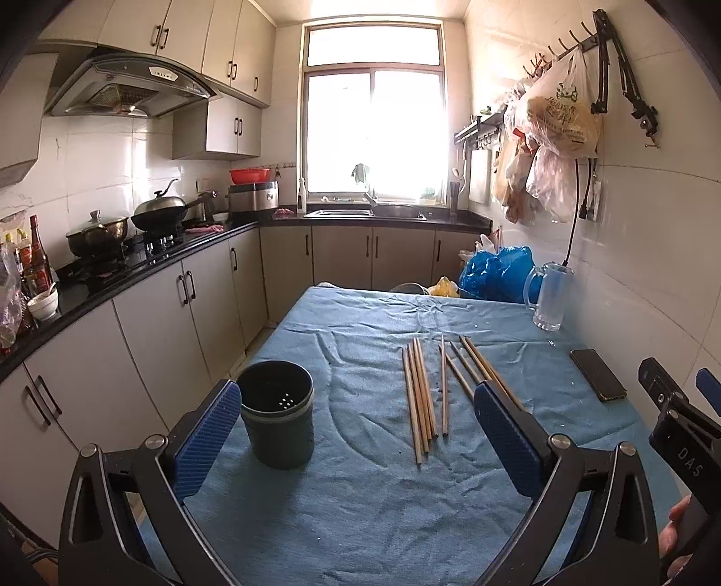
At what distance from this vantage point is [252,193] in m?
1.52

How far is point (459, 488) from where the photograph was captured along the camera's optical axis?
238mm

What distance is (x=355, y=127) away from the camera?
1.89 m

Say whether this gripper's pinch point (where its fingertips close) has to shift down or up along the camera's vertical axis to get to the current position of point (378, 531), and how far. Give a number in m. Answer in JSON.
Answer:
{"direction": "down", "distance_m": 0.183}

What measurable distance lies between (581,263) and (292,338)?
0.84 metres

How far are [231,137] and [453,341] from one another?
73.25 inches

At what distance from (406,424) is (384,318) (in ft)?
0.97

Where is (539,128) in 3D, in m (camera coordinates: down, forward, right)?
(-0.478, 0.530, 0.501)

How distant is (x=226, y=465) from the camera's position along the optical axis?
249mm

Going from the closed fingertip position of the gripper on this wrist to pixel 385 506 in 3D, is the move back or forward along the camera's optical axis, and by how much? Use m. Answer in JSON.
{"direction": "forward", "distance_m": 0.093}

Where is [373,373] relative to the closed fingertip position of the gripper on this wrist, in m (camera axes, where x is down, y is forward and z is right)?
(0.080, 0.300, 0.025)

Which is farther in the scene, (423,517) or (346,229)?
(346,229)

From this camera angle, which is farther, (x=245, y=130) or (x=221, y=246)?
(x=245, y=130)

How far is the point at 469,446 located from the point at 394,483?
0.11 meters

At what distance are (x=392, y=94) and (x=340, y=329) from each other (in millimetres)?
2080

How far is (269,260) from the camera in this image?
1728 mm

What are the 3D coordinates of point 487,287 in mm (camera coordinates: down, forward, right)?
(-50, 888, 449)

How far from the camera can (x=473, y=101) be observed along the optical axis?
153.5 cm

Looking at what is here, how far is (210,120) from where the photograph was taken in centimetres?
121.8

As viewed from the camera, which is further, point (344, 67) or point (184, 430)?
point (344, 67)

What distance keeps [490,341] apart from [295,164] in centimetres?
201.1

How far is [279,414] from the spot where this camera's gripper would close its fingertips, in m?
0.14

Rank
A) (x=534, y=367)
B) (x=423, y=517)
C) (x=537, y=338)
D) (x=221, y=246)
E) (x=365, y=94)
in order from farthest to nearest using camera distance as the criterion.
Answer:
(x=365, y=94) > (x=221, y=246) > (x=537, y=338) > (x=534, y=367) > (x=423, y=517)

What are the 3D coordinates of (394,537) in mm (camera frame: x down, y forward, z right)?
(222, 188, 34)

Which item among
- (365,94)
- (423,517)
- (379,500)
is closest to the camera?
(423,517)

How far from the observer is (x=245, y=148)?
1.71 m

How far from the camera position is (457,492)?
23.3 centimetres
